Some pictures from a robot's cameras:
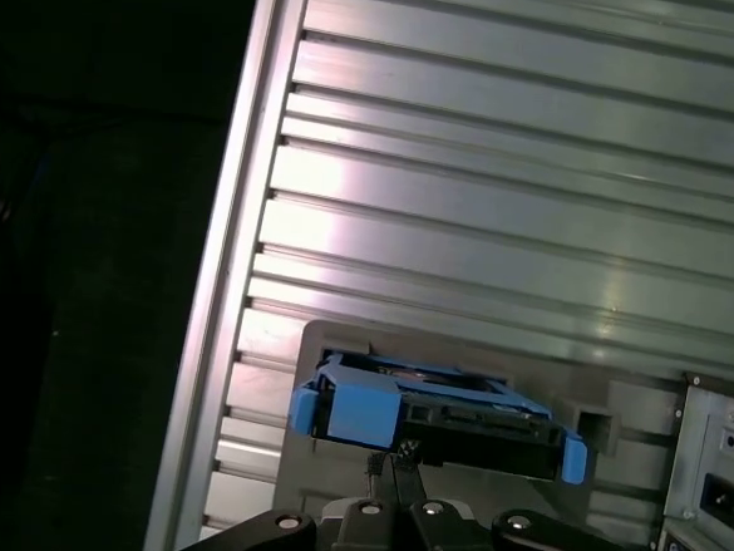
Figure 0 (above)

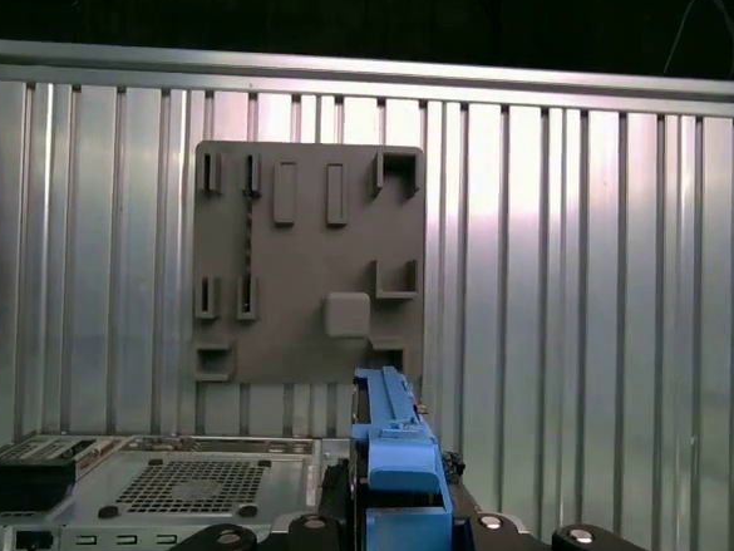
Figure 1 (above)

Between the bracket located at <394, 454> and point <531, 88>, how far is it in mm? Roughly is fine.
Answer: 446 millimetres
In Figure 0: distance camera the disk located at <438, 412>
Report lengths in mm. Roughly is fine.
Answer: 199 millimetres
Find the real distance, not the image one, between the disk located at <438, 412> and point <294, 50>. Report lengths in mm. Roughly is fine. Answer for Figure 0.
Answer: 284 millimetres
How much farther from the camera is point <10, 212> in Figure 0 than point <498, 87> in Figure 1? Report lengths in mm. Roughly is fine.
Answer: 664 millimetres
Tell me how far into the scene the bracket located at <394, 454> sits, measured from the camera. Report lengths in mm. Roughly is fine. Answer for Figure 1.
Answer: 129 millimetres
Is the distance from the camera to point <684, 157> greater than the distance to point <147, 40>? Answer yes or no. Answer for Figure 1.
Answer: No
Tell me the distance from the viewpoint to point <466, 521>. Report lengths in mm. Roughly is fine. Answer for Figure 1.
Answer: 118 millimetres
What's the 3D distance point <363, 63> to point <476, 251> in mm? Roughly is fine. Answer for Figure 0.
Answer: 159 millimetres
